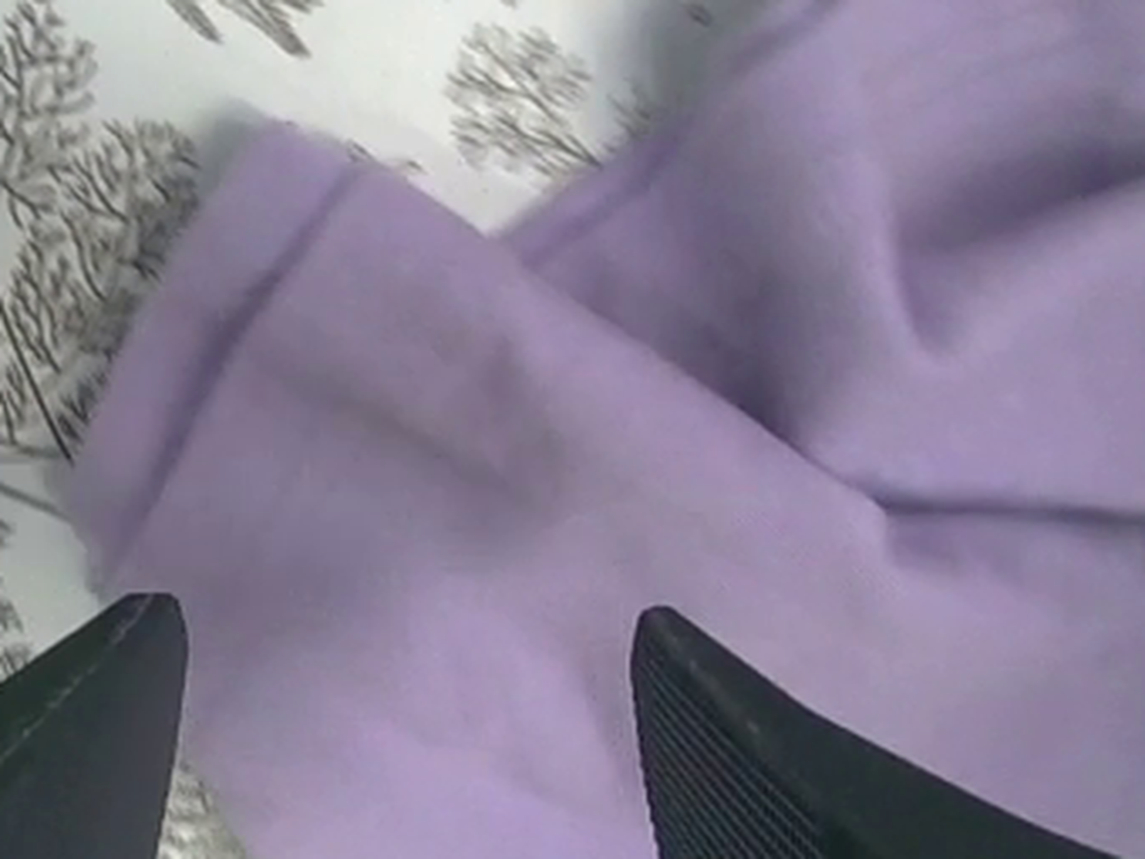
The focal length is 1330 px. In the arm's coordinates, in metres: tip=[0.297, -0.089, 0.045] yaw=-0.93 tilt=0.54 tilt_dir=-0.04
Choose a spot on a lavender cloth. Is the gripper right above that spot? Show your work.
Lavender cloth: at (931, 375)
Where the gripper would land: (324, 522)
Offset right in the image ≈ 0.074 m
Offset up in the image ≈ 0.020 m
Image right, in the arm's axes = (cos(yaw), sin(yaw)) = (cos(-0.93), sin(-0.93)) = (0.598, -0.802)
Image up, in the arm's axes = (-sin(yaw), cos(yaw)) = (0.802, 0.598)
Move = offset right · image right + offset up · image up = 0.074 · (0.598, -0.802) + 0.020 · (0.802, 0.598) = (0.060, -0.047) m
Goal = tip + move = (0.297, -0.089) + (0.060, -0.047) = (0.357, -0.136) m
Length of the move = √(0.060² + (-0.047)²) = 0.076 m
Lined up (within 0.02 m)? 0.076 ≥ 0.02, so no
